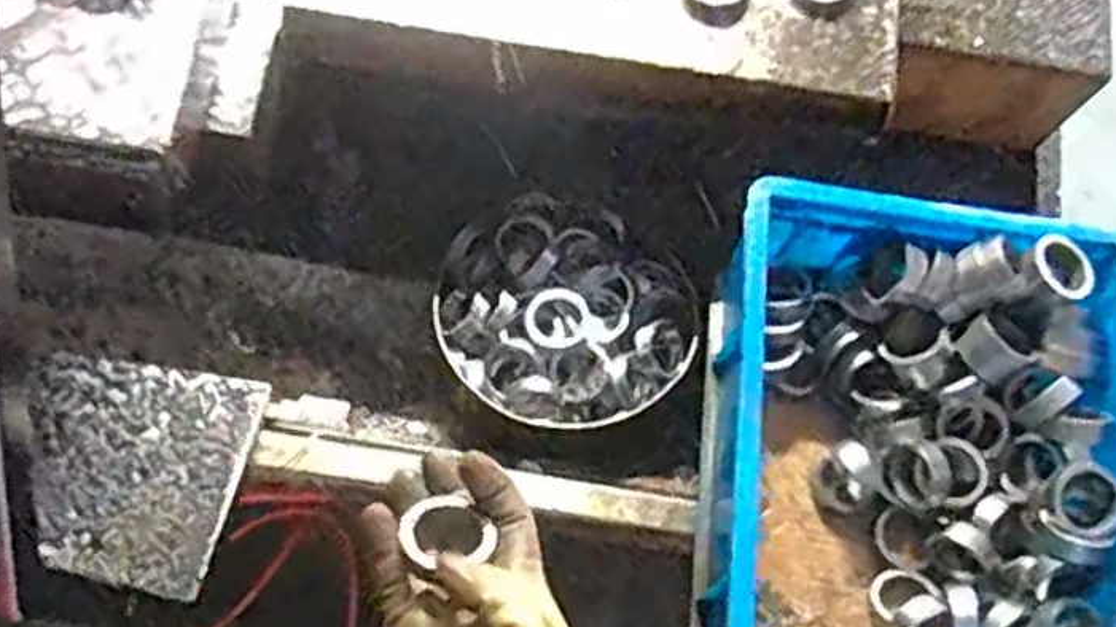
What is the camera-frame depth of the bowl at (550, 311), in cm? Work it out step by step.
Opposite edges: (431, 311), (700, 311)
Physical size across the view ≈ 20.4 cm
Size in pixels = 700 − 431 = 269 px
Focal length ≈ 1070 px
Distance = focal length × physical size ÷ size in pixels = 1070 × 20.4 ÷ 269 = 81.1 cm
